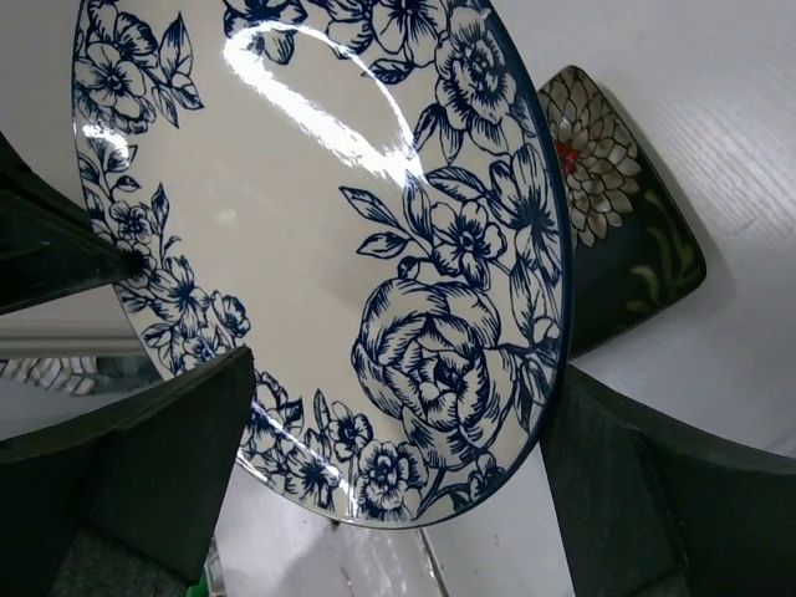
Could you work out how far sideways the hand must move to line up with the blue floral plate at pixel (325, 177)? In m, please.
0.021m to the left
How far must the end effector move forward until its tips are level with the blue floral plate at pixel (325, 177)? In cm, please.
4.7cm
